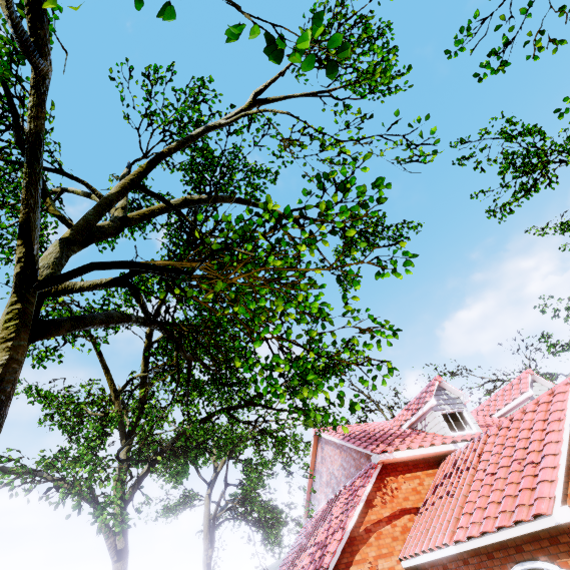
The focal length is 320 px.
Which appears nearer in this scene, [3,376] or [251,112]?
[3,376]

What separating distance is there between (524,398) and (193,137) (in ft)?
64.2

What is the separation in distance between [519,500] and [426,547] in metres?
3.74

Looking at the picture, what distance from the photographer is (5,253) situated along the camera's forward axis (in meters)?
9.29

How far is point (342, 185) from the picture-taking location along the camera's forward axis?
4434mm

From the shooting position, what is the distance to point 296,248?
5.31 metres

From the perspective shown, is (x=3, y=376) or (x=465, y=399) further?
(x=465, y=399)

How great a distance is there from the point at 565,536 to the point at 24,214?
1101 cm

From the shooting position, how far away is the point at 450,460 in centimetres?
1239

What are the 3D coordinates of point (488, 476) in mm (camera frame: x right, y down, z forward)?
(5677, 5370, 9079)

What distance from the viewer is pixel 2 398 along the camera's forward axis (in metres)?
3.80

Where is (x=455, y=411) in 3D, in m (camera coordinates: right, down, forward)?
(7.95, 5.93, 15.21)

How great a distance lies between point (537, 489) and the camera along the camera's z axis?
6927 millimetres

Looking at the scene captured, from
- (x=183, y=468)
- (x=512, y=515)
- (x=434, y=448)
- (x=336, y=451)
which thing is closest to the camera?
(x=512, y=515)

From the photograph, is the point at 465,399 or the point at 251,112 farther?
the point at 465,399

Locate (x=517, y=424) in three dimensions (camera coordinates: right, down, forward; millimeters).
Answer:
(6975, 4202, 9834)

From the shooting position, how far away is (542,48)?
5629 millimetres

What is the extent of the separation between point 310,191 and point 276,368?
8.55ft

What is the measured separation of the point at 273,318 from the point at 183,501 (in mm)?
25341

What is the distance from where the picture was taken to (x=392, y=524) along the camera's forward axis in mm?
11074

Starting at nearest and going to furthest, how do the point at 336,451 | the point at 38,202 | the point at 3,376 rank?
the point at 3,376 < the point at 38,202 < the point at 336,451

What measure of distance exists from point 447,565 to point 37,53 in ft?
46.1

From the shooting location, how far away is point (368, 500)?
37.6 ft
